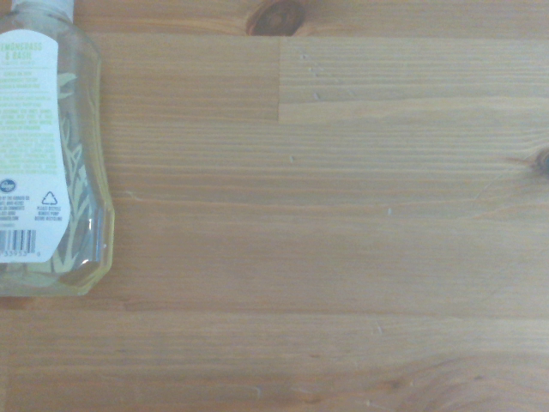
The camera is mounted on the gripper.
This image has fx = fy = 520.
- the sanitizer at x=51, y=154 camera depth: 23.2 cm
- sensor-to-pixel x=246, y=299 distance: 24.5 cm
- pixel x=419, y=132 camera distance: 25.8 cm
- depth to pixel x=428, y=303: 24.4 cm
